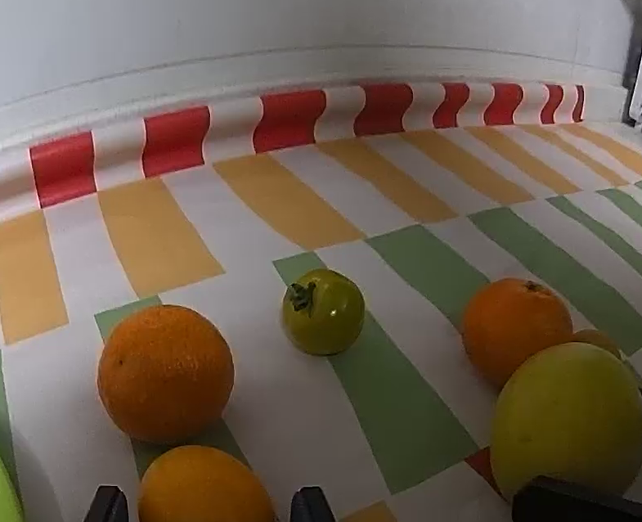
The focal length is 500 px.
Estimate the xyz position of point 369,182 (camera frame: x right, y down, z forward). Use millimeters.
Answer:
(29, -46, 291)

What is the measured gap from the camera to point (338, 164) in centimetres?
30.8

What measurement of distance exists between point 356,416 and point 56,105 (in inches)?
9.12

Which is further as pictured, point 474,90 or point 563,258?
point 474,90

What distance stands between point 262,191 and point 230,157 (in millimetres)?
47

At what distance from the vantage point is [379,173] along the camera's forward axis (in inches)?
11.94

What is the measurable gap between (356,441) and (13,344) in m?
0.135

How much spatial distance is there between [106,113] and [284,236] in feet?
0.422

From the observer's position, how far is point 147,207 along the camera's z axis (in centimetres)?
25.5

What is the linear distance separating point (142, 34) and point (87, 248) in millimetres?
132

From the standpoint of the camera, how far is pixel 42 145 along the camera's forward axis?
23.5 centimetres

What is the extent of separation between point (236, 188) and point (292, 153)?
0.059m

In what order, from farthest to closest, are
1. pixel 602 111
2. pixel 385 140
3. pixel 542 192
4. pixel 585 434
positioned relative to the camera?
pixel 602 111 > pixel 385 140 > pixel 542 192 > pixel 585 434

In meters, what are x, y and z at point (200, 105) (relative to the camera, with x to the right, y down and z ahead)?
(-0.064, -0.091, 0.276)

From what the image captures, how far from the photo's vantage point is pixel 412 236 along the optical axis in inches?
9.78

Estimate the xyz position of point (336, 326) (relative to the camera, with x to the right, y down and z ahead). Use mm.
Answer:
(5, 22, 168)

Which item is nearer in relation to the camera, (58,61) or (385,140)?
(58,61)

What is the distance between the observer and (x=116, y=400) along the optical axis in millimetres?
124

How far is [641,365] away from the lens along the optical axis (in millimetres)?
192

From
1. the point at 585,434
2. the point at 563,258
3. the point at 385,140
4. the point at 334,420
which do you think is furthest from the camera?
the point at 385,140

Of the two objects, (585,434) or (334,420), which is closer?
(585,434)

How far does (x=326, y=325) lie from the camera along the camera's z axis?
166 mm

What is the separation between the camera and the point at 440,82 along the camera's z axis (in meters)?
0.361
